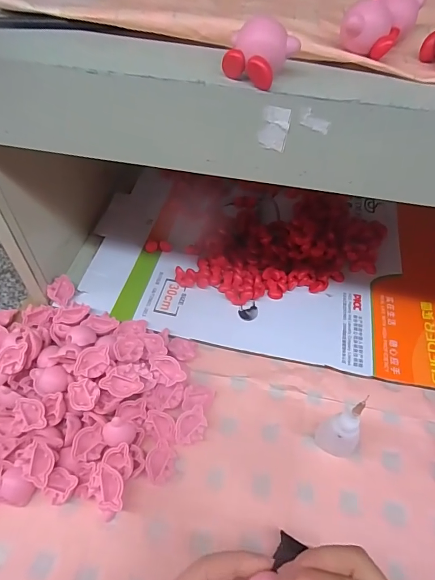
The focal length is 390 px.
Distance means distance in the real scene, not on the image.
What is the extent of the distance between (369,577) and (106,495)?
0.657ft

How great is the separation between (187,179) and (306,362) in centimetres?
31.7

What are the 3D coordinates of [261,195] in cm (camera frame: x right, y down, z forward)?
(6.3, -13.4, 55.2)

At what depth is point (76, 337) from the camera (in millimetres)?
376

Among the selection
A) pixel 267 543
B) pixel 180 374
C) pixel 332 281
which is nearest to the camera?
pixel 267 543

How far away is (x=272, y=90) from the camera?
216 millimetres

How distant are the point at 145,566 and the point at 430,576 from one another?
22.9cm

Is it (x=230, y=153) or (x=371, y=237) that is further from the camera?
(x=371, y=237)

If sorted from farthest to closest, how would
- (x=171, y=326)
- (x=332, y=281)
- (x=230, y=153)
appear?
1. (x=332, y=281)
2. (x=171, y=326)
3. (x=230, y=153)

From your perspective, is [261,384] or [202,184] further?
[202,184]

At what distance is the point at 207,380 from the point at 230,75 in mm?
281

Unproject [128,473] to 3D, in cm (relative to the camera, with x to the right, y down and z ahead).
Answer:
(-7.7, 15.8, 33.4)

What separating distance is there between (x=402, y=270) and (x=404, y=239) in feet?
0.176

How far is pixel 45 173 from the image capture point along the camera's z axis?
0.384 m

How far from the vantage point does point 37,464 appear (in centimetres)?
32.7

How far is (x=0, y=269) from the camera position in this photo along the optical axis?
490mm

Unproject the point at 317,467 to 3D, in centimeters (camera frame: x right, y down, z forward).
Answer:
(9.3, 16.5, 36.2)

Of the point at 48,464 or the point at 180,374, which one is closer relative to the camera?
the point at 48,464

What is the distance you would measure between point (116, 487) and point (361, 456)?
0.223m

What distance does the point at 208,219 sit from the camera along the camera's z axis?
1.767 ft

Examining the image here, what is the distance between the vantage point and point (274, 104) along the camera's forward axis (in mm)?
220

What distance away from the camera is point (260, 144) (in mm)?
240

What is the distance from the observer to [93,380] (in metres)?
0.364
